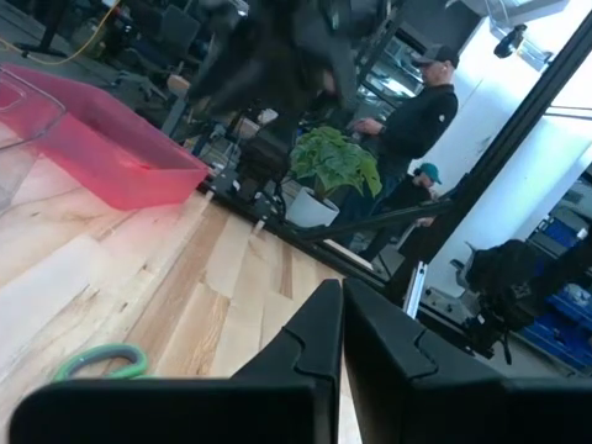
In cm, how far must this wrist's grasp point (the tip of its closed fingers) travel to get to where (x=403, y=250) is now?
74.1

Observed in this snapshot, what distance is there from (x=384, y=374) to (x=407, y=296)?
726 millimetres

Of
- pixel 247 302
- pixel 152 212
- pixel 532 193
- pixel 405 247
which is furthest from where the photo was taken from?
pixel 532 193

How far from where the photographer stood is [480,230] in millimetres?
3703

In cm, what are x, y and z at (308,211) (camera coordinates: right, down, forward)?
(2.8, -2.2, 83.6)

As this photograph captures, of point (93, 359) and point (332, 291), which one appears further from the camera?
point (93, 359)

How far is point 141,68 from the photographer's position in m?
3.656

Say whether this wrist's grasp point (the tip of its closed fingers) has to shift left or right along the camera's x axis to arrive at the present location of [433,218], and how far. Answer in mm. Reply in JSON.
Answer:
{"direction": "right", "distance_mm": 260}

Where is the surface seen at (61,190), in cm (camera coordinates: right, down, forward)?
(-27.8, -3.7, 48.0)

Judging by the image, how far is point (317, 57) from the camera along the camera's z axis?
313mm

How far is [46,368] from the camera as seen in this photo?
275 millimetres

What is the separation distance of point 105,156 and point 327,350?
0.506 meters

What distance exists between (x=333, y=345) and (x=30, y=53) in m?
4.462

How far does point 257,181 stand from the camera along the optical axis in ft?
2.458

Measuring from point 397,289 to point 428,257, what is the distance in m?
0.091

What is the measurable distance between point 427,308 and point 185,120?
1.814 meters

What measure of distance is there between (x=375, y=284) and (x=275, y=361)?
0.776m

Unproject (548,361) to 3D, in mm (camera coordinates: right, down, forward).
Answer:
(2570, 1425, 3927)

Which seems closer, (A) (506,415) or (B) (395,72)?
(A) (506,415)

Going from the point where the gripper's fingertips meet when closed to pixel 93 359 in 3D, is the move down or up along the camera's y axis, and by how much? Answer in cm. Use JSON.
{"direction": "down", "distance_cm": 8.3}

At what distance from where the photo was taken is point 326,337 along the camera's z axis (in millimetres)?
70

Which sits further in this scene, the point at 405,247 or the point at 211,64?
the point at 405,247

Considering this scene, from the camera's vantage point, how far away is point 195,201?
2.268ft

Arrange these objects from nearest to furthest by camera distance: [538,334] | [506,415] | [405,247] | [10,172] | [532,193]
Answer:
[506,415], [10,172], [405,247], [532,193], [538,334]

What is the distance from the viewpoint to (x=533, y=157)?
3530mm

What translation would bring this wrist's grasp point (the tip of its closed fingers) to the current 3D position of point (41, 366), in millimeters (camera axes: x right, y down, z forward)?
(-186, 78, 165)

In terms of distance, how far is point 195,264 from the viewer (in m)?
0.508
